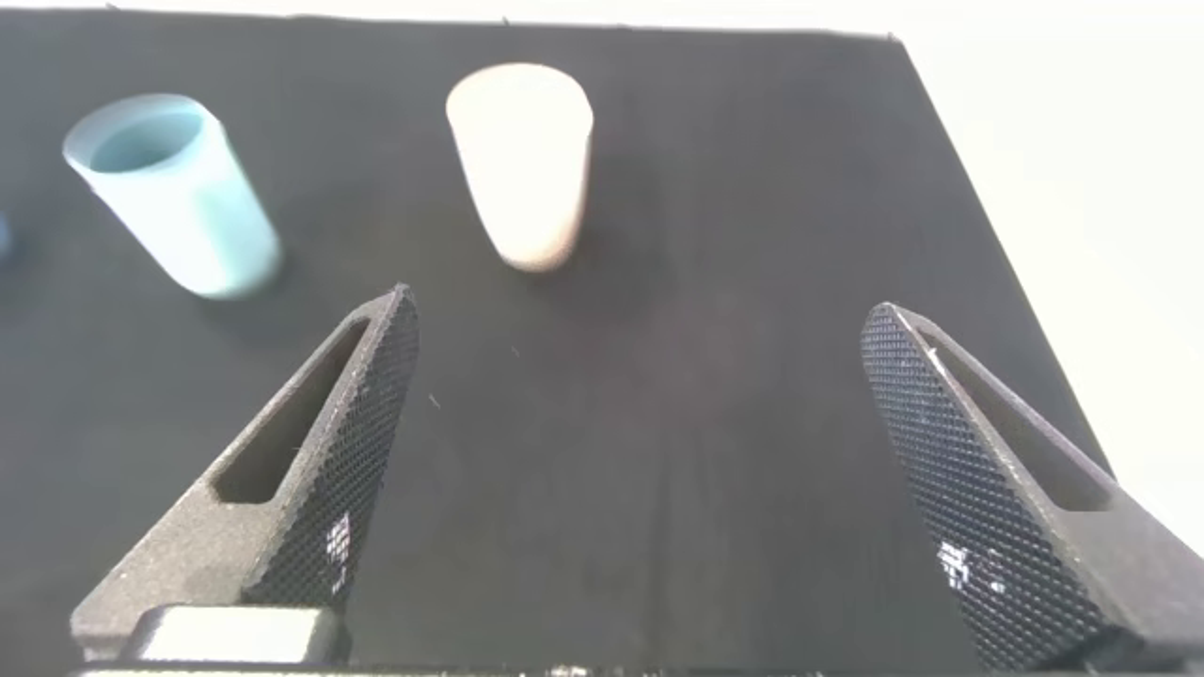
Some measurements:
From the camera's view, does putting your hand on the left side of the cream-beige cup located at <522, 162> and pushing move the cream-beige cup located at <522, 162> toward the teal-green cup located at <174, 192>?
No
Would a block dropped immediately to the image-left of the teal-green cup located at <174, 192> crowd the space between the teal-green cup located at <174, 192> and the cream-beige cup located at <522, 162>?
No
